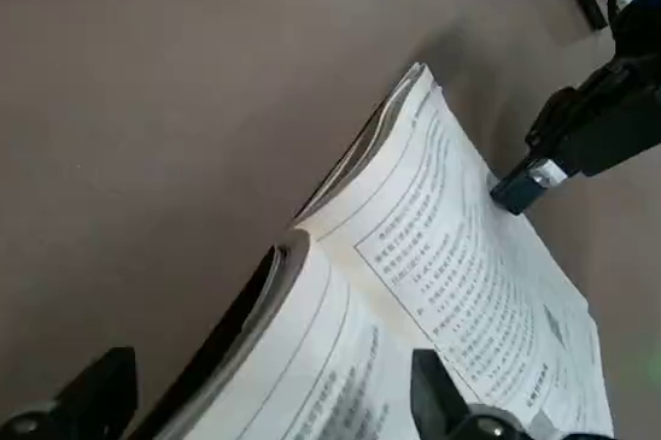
The lateral offset of the book from the gripper fingertips is 5.2 centimeters right.
The book lies at roughly 21.1 centimeters from the camera.
